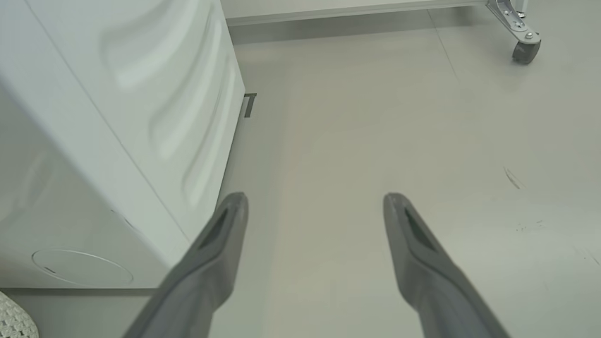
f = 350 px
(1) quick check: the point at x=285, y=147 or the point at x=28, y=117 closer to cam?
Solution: The point at x=28, y=117
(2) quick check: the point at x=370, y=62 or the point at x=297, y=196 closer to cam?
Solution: The point at x=297, y=196
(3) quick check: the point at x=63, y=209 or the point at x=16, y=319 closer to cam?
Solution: The point at x=63, y=209
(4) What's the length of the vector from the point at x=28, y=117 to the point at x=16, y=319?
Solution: 0.315 m
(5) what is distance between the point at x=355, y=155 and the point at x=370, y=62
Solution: 0.340 m
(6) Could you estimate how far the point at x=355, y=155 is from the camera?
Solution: 0.636 m
